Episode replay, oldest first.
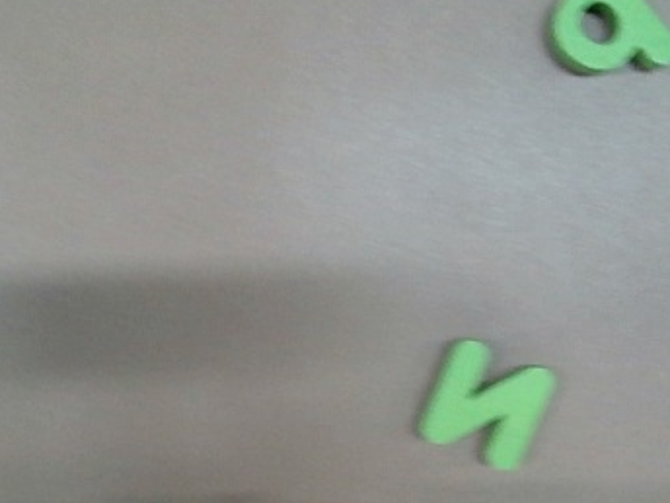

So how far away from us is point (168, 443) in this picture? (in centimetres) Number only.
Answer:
21.8
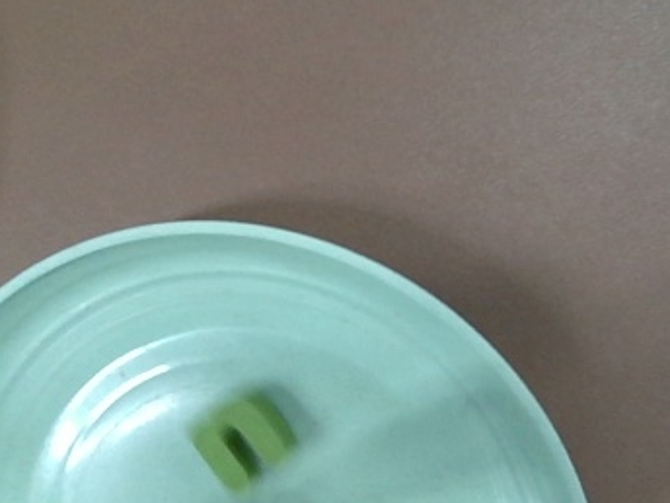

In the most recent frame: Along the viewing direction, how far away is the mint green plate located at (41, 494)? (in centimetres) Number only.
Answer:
22.1
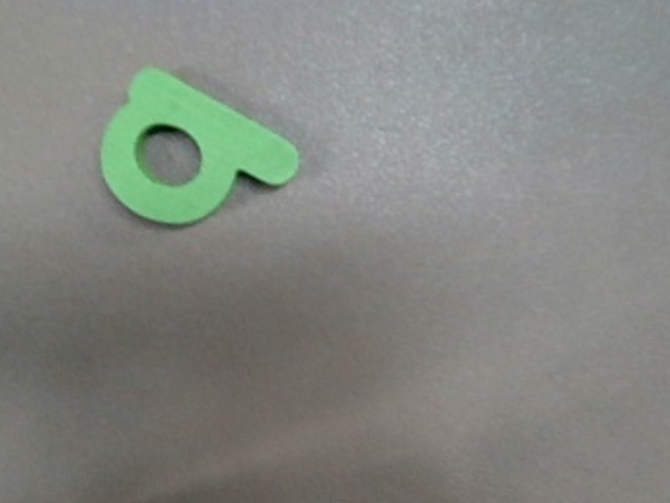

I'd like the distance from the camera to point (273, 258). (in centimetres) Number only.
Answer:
14.3
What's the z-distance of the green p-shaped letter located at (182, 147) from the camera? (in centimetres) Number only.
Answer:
14.1
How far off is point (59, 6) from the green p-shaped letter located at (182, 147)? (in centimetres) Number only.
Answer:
3.2
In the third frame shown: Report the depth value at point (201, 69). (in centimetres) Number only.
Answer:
14.0
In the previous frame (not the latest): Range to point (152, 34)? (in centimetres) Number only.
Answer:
21.5
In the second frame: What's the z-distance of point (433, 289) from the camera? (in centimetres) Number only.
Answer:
20.5
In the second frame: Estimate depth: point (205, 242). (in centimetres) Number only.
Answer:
19.0
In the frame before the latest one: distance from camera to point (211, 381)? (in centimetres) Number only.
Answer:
21.0
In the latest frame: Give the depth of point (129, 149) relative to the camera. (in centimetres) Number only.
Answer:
13.4
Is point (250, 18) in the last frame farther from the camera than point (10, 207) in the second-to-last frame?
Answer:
No
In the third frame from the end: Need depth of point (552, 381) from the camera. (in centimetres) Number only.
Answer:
21.7
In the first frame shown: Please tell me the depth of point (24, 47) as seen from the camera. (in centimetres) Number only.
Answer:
21.6
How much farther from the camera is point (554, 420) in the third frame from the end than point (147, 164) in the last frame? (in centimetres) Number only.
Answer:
7.7
